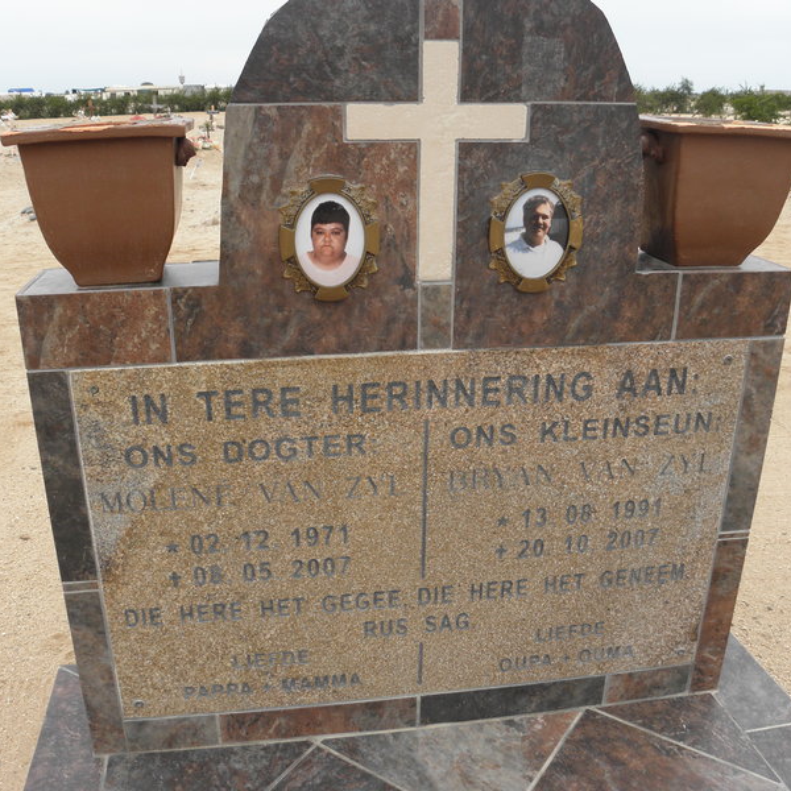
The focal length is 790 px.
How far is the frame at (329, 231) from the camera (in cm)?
104.0
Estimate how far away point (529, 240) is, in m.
1.064
